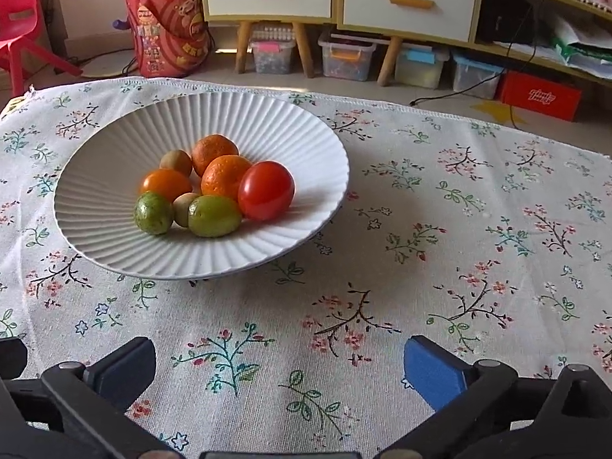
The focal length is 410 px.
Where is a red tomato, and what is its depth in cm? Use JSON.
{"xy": [266, 190], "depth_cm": 24.2}
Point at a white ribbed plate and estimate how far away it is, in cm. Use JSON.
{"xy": [106, 223], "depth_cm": 25.4}
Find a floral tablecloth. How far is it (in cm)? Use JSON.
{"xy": [475, 256], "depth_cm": 26.6}
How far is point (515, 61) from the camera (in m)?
0.972
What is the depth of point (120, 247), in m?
0.234
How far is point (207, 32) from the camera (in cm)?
118.1
